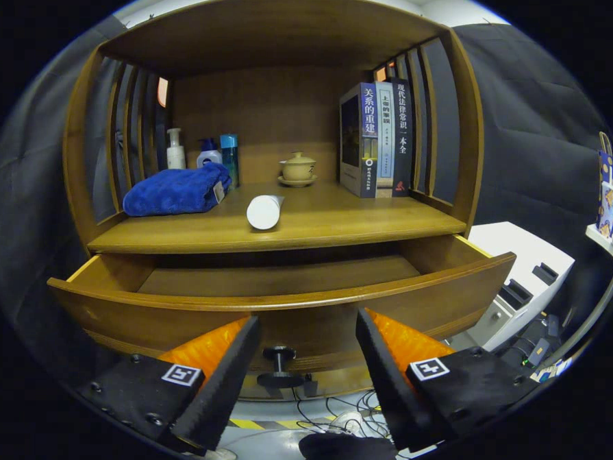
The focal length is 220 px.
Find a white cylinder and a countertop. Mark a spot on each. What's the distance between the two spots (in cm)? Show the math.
White cylinder: at (264, 211), depth ≈ 25.1 cm
Countertop: at (340, 226), depth ≈ 27.3 cm
Gap in the image plane ≈ 9.1 cm
Depth gap = 27.3 − 25.1 = 2.2 cm
Total distance = √(gap in the image plane² + depth gap²) = √(9.1² + 2.2²) = 9.4 cm
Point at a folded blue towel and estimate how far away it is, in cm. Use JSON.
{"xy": [177, 190], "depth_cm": 31.5}
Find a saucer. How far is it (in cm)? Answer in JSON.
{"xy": [298, 183], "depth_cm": 49.4}
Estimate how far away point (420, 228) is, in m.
0.262
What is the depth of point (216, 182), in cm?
39.7
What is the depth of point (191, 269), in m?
0.386
